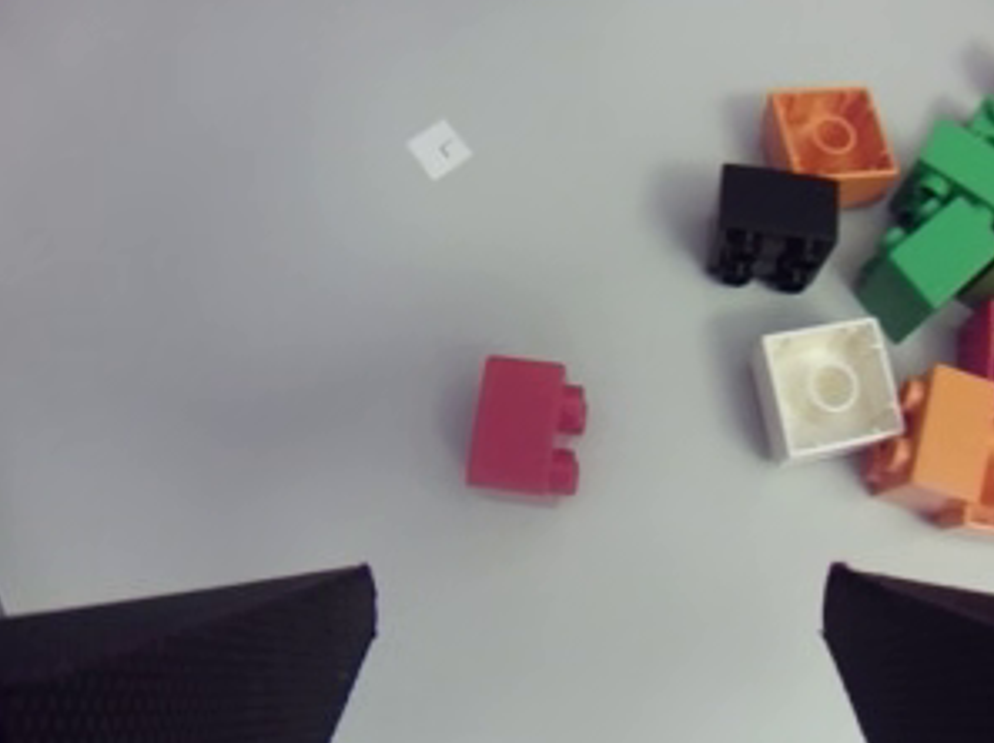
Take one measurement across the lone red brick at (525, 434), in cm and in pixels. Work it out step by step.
Real span ≈ 3.1 cm
Edge pixels: (519, 492), (535, 359)
Span in pixels = √((535 − 519)² + (492 − 359)²) = 134 px
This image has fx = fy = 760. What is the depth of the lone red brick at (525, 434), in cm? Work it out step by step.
Distance from the camera = focal length × real span / span in pixels = 760 × 3.1 / 134 = 17.6 cm
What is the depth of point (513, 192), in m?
0.225
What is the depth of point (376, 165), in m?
0.229
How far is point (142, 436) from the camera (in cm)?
20.9
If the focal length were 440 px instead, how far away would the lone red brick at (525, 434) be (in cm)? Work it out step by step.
Distance from the camera = focal length × real span / span in pixels = 440 × 3.1 / 134 = 10.2 cm
